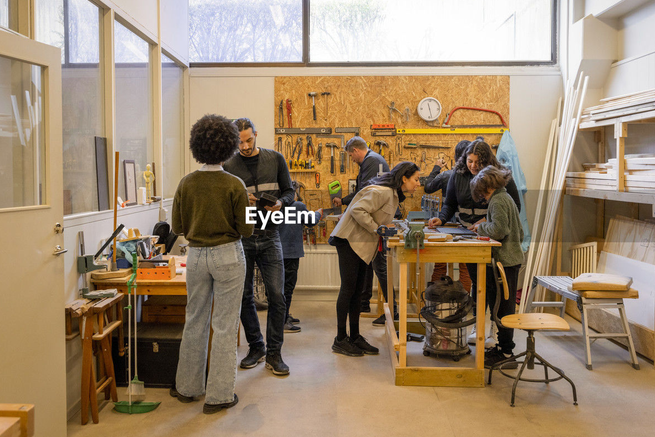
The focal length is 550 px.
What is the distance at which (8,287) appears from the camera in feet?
7.25

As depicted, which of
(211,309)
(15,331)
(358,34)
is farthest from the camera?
(358,34)

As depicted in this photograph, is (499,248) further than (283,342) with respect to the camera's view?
No

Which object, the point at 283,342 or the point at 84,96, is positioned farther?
the point at 283,342

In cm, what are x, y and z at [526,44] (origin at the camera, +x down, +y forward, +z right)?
(-182, 570, 207)

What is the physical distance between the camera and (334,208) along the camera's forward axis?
5640mm

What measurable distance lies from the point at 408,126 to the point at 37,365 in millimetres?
4201

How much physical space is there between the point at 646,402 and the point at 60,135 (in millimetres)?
3443

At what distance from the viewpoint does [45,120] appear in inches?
96.6

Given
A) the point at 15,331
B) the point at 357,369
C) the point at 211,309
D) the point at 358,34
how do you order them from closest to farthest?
1. the point at 15,331
2. the point at 211,309
3. the point at 357,369
4. the point at 358,34

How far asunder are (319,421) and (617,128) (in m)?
3.14

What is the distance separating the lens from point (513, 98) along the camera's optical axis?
18.5ft

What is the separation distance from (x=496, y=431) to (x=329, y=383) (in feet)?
3.51

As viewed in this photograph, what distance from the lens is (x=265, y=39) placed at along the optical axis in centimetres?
575

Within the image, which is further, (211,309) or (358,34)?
(358,34)

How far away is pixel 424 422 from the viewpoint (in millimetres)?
2885

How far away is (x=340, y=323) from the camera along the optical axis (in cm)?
395

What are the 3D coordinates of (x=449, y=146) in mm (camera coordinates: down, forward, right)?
(-742, 5647, 1261)

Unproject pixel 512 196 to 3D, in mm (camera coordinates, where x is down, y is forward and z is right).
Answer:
(-168, 4090, 1383)

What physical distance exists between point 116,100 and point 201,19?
7.76 ft

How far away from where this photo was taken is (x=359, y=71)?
18.6ft

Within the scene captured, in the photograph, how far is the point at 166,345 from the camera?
3332 millimetres

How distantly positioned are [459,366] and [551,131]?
2.96 meters
